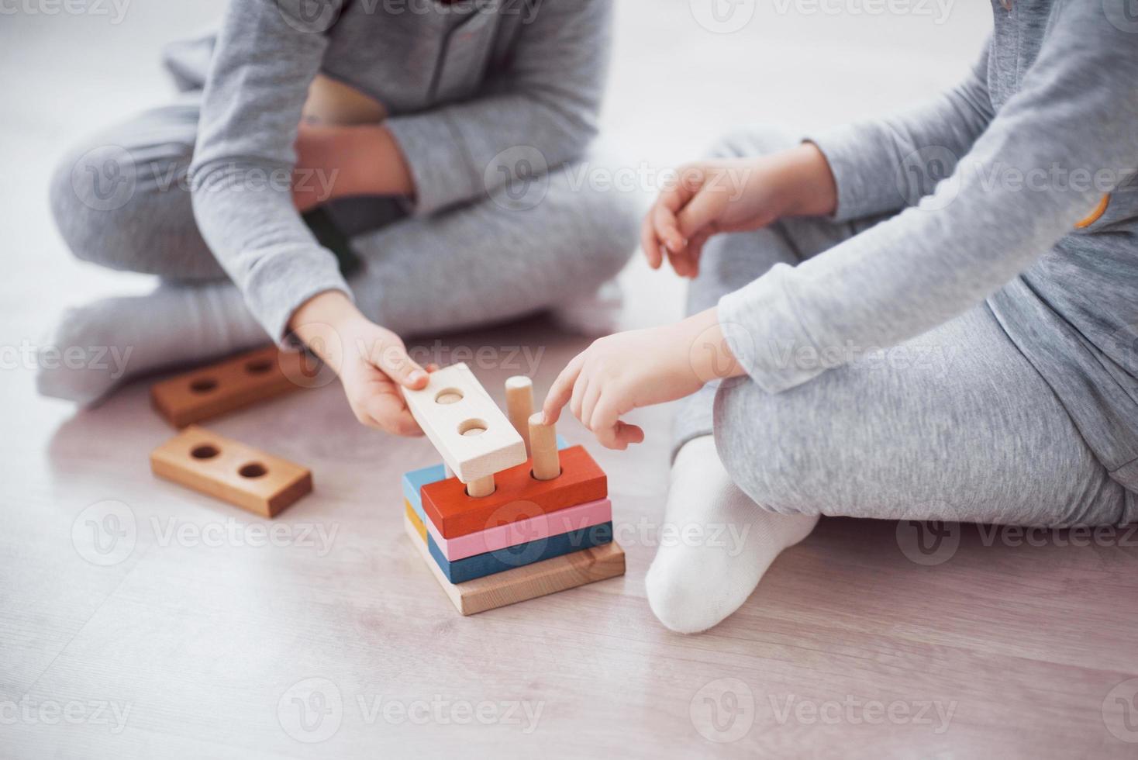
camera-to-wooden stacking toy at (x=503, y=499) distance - 36.6 inches.
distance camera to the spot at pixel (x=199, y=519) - 41.2 inches.
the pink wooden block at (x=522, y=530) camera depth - 37.0 inches.
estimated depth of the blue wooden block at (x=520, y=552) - 37.5 inches.
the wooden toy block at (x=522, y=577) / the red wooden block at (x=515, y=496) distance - 2.0 inches.
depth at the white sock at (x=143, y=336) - 46.5 inches.
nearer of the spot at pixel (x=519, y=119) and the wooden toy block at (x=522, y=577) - The wooden toy block at (x=522, y=577).
